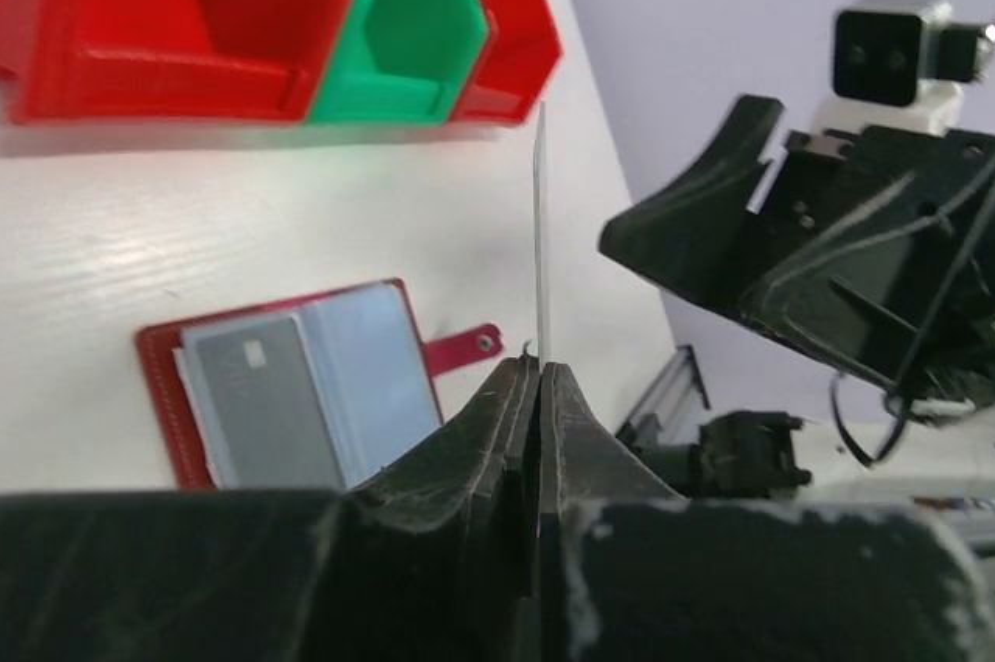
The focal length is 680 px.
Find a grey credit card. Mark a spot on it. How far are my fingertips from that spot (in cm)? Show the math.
Where the fingertips would meet: at (541, 371), depth ≈ 14.9 cm
Grey credit card: at (244, 355), depth ≈ 28.2 cm
Forward = object depth − fingertip depth = 28.2 − 14.9 = 13.3 cm
Right of the fingertips ≈ -12.9 cm
Down from the fingertips ≈ 0.8 cm
Straight-line distance = √(forward² + right² + down²) = √(13.3² + (-12.9)² + 0.8²) = 18.5 cm
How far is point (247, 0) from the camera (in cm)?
29.3
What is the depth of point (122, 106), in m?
0.232
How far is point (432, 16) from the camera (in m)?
0.396
